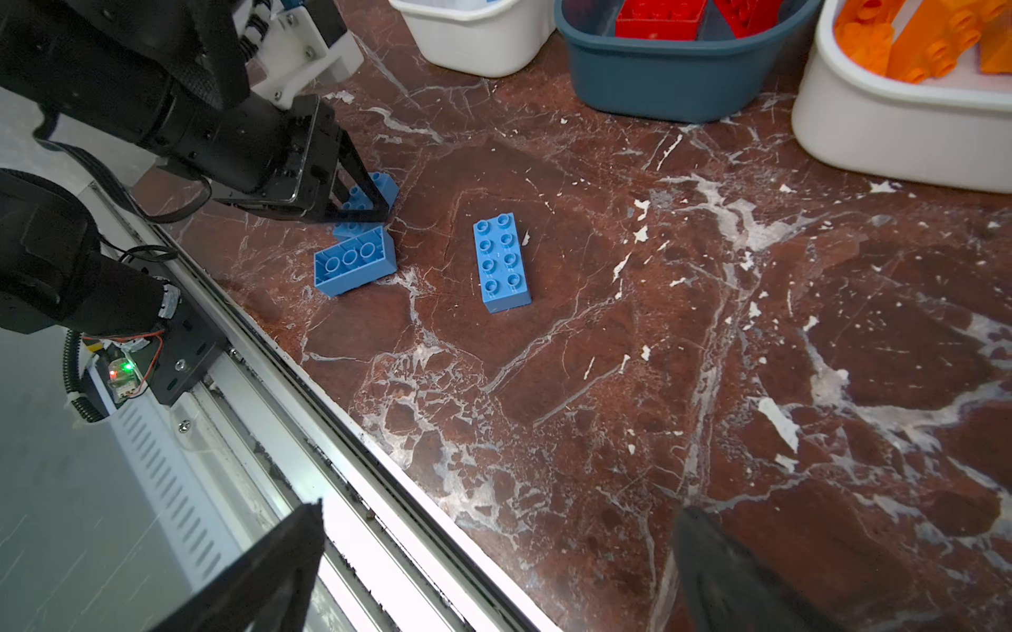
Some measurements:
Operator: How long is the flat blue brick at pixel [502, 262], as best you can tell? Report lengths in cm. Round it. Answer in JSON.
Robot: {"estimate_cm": 7}
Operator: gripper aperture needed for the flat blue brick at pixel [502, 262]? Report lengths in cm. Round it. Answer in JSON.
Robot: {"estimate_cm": 3}
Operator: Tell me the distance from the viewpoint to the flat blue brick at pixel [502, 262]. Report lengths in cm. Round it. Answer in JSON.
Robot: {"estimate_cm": 25}
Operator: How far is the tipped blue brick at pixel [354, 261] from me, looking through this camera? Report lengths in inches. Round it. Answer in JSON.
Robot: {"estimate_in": 11}
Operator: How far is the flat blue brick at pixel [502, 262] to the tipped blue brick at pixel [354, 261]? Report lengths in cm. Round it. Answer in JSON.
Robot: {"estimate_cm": 12}
